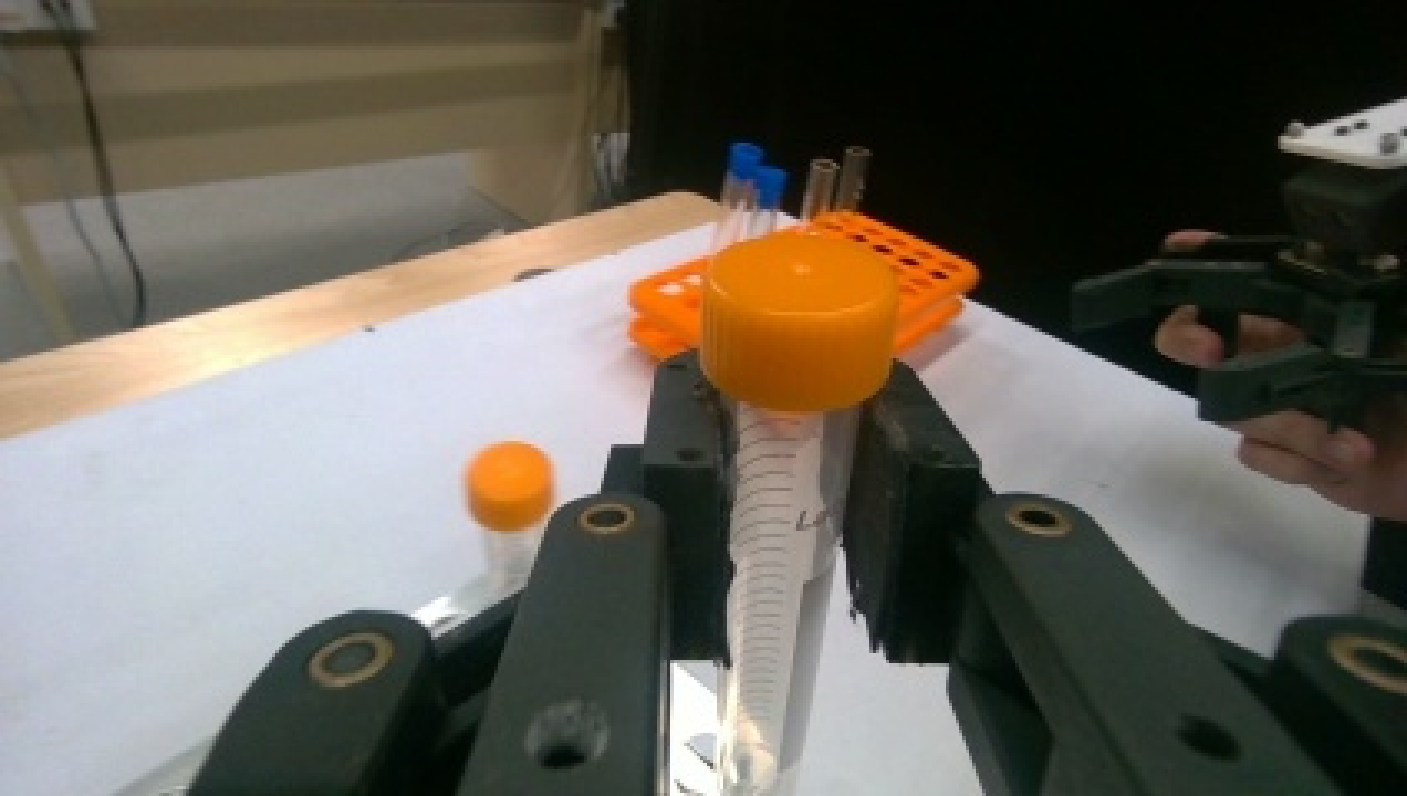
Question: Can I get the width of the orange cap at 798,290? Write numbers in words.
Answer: two centimetres

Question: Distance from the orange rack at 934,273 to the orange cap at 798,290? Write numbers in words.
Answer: forty-five centimetres

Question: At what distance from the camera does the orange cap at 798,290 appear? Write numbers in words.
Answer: eight centimetres

